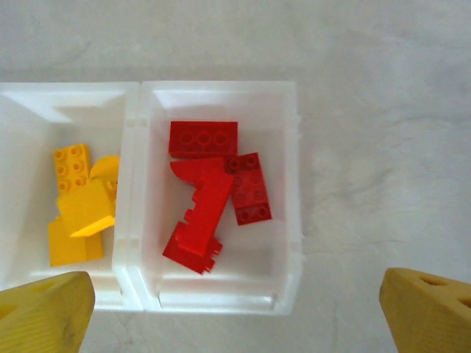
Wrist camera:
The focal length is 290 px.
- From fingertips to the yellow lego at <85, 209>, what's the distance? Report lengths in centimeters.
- 16.9 centimeters
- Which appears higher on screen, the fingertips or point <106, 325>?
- the fingertips
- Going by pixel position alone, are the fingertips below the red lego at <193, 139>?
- yes
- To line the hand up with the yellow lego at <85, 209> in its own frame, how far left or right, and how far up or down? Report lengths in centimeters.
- left by 11.3 centimeters; down by 4.6 centimeters
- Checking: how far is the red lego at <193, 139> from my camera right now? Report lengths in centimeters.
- 27.0 centimeters
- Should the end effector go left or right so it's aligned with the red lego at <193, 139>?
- left
